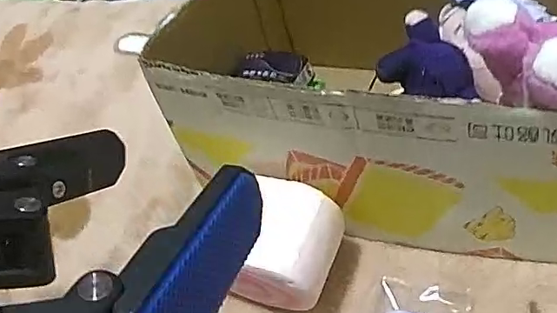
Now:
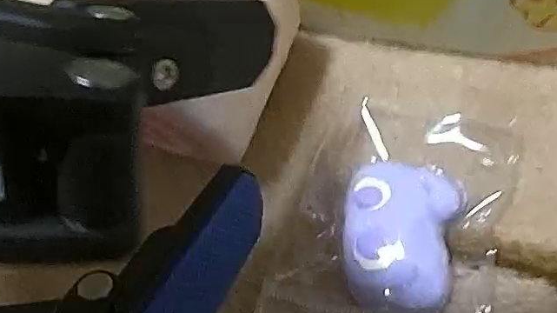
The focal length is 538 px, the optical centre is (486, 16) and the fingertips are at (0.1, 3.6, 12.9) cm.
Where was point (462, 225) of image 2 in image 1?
out of view
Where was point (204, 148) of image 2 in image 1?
[292, 301]
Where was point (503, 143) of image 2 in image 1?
[463, 301]
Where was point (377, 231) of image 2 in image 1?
out of view
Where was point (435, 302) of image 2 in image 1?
out of view
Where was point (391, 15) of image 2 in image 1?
[398, 229]
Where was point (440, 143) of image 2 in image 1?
[428, 300]
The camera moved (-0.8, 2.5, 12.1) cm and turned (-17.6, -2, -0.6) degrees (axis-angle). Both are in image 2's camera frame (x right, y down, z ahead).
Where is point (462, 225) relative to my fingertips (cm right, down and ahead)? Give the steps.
Same point in image 1: out of view, so can't triangulate
Depth by eye ≈ 13.1 cm
Right of the camera ≈ -0.6 cm
Down from the camera ≈ 5.4 cm
Offset = (right, down, depth) - fingertips = (-0.6, 5.4, 13.1) - (0.1, 3.6, 12.9) = (-0.7, 1.8, 0.2) cm
Would the fingertips close on that exact spot? maybe
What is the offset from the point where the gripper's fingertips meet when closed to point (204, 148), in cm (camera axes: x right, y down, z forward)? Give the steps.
Same point in image 1: (292, 301)
Lens distortion: large, but it has little effect on this depth
Without the rotation = (292, 301) rotated by (17.6, 2, 0.6) degrees = (330, 110)
Shift in x = 330 - 204 = 126 px
Pixels from centre = 330 - 486 = -156 px
Depth = (focal length · move right - pixels from centre · move ahead) / shift = (538 · (-0.8) - (-156) · 12.1) / 126 = (-430.4 - (-1887.6)) / 126 = 1457.2 / 126 = 11.6 cm
Right of the camera ≈ -6.9 cm
Down from the camera ≈ 3.2 cm
Offset = (right, down, depth) - fingertips = (-6.9, 3.2, 11.6) - (0.1, 3.6, 12.9) = (-7.0, -0.4, -1.3) cm
Would the fingertips close on that exact spot? no
